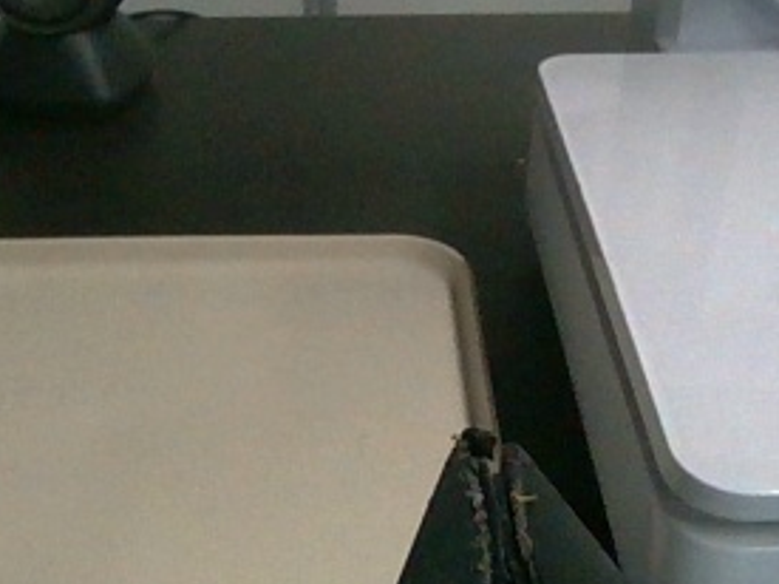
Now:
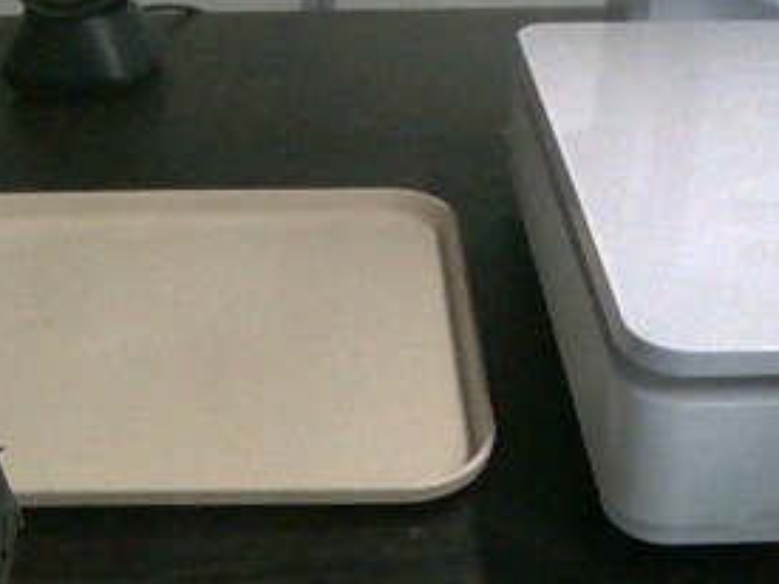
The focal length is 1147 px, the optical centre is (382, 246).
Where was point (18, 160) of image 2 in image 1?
out of view
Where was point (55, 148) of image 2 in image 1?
[36, 180]
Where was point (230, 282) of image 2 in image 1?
[223, 346]
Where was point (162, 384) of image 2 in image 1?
[146, 474]
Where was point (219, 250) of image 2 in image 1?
[211, 307]
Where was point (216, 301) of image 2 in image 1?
[207, 370]
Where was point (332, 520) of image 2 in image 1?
out of view
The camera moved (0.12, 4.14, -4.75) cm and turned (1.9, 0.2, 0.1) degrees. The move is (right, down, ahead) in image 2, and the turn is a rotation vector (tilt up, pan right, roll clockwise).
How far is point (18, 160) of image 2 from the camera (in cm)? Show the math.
In image 1: out of view, so can't triangulate
Depth by eye ≈ 64.1 cm
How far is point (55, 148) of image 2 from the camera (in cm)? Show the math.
In image 1: (36, 180)
Lens distortion: small
Corrected for the turn = (36, 180) rotated by (-1.9, -0.2, -0.1) degrees = (32, 219)
Parallax in y = 219 - 148 = 71 px
Pixels from centre = 219 - 246 = -27 px
Depth = (focal length · move down - pixels from centre · move ahead) / parallax = (1147 · 4.14 - (-27) · (-4.75)) / 71 = (4748.58 - 128.25) / 71 = 4620.33 / 71 = 65.1 cm
